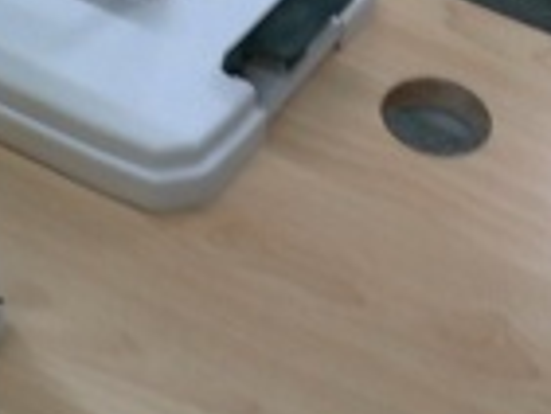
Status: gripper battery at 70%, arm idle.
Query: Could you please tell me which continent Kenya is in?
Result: Africa
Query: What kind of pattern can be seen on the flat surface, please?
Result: A light wood grain
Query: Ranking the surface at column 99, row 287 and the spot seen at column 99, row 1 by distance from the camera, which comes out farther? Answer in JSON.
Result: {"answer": "spot seen at column 99, row 1"}
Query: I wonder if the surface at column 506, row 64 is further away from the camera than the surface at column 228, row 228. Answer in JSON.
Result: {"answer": true}
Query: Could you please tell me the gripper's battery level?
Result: 70%
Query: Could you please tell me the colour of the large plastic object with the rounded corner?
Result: It is white or light grey.
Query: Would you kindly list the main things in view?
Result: There is a pale plastic object with a dark part at its edge, resting on a wooden surface that has a round hole in it.
